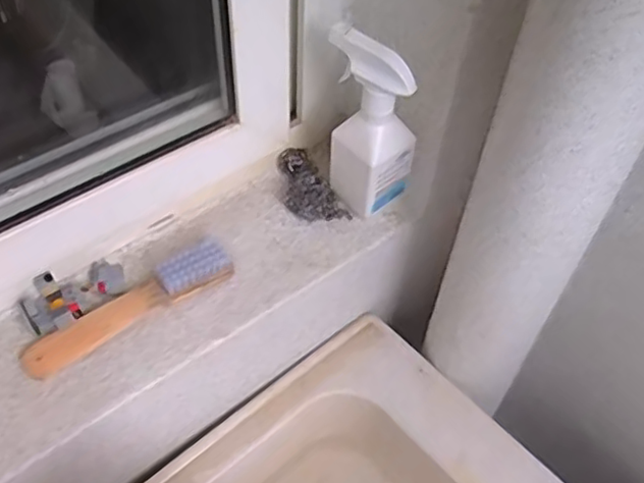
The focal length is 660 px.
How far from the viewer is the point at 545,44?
43.1 centimetres

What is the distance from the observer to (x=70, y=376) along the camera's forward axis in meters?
0.57

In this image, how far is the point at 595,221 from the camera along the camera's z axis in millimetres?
537

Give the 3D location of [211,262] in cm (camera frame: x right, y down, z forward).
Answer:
(-10.5, 2.0, 62.2)

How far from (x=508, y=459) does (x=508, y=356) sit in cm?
10.6

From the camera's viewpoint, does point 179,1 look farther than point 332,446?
Yes

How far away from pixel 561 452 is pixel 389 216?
368mm

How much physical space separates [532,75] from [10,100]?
110.3 centimetres

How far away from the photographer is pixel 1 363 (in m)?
0.57

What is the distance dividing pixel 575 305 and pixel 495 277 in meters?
0.18

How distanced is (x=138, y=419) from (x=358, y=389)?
0.25m

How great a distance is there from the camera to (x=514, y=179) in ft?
1.68

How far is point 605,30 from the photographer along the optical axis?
0.40 m

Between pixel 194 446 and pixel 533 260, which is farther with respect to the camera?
pixel 194 446

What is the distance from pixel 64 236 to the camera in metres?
0.58

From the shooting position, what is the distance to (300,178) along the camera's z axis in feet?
2.31

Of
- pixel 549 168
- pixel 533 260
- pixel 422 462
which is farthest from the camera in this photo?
pixel 422 462

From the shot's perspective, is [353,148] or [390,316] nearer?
[353,148]

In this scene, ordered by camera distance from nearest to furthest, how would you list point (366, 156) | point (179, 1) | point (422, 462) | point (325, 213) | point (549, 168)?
point (549, 168)
point (366, 156)
point (325, 213)
point (422, 462)
point (179, 1)

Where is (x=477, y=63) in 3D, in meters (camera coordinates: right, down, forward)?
(0.136, -0.156, 0.583)

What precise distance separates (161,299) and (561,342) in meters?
0.45

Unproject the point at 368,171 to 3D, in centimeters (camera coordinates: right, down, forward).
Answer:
(4.4, -6.6, 62.9)

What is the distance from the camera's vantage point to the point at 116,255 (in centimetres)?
65.0
